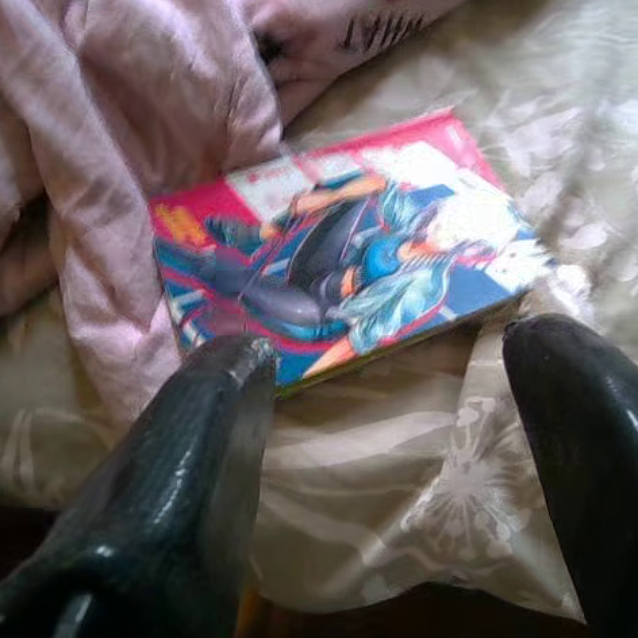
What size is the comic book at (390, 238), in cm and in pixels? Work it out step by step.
True size ≈ 21.3 cm
Opposite edges: (172, 313), (510, 198)
Size in the image = sqrt((510 - 172)^2 + (313 - 198)^2) = 357 px
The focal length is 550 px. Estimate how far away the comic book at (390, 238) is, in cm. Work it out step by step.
Depth = focal length * true size / size in the image = 550 * 21.3 / 357 = 32.8 cm
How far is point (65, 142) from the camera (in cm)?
29.9
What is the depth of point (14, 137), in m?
0.310
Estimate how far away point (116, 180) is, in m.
0.311
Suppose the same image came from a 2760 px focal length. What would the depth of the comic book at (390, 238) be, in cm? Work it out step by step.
Depth = focal length * true size / size in the image = 2760 * 21.3 / 357 = 164.7 cm
